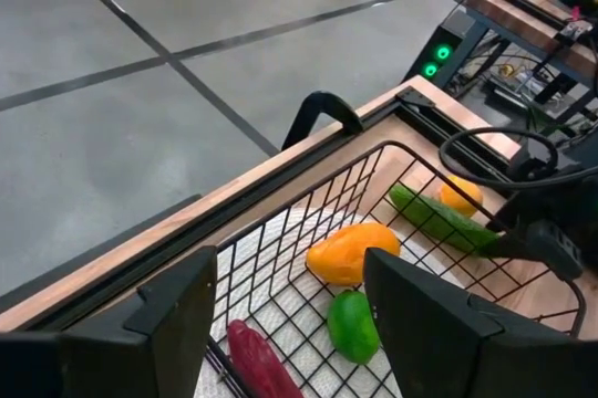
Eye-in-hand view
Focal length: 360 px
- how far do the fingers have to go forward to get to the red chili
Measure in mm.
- ~130 mm
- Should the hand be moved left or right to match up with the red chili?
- left
